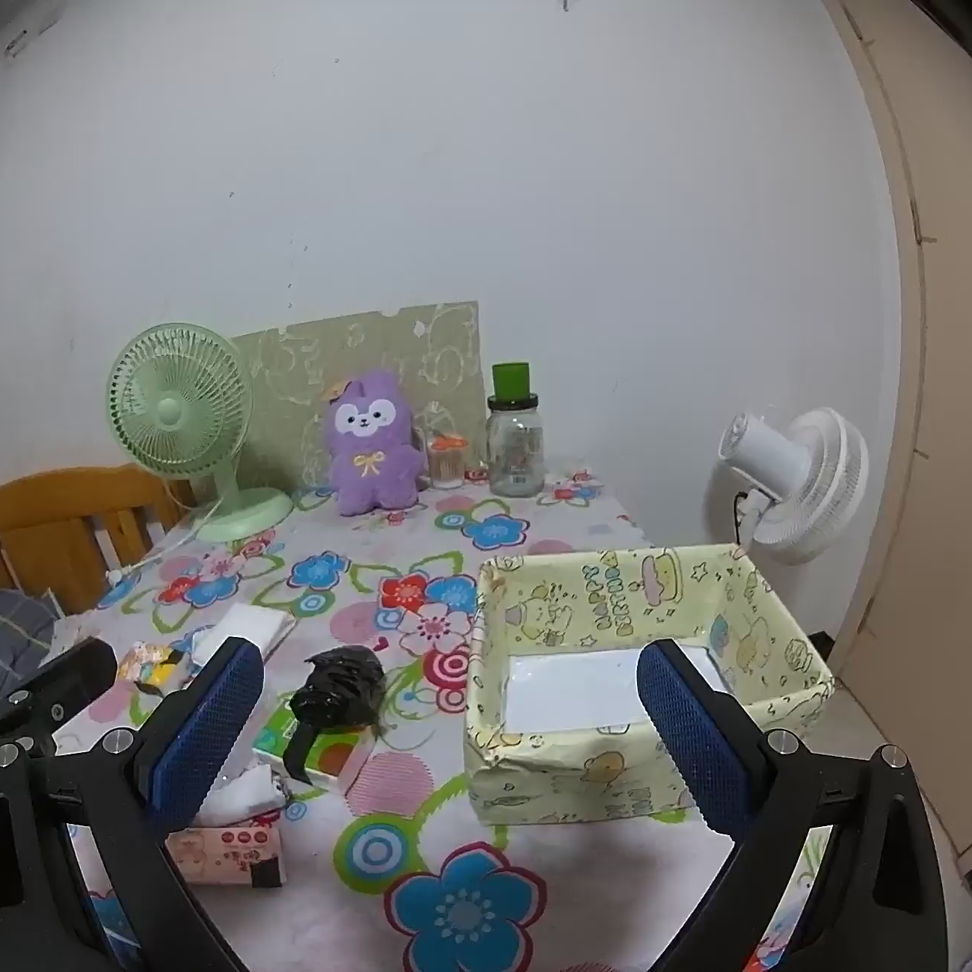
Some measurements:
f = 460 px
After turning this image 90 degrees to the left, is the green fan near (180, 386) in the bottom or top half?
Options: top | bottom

bottom

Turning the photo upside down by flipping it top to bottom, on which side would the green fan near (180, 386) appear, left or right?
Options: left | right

left

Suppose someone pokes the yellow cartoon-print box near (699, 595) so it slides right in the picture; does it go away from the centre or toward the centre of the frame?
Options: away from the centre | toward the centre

away from the centre

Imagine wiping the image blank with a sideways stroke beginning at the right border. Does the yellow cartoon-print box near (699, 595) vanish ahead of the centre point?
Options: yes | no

yes

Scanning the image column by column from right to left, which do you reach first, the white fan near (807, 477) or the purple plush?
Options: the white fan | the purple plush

the white fan

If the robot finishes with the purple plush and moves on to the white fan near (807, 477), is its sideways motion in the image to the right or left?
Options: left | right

right

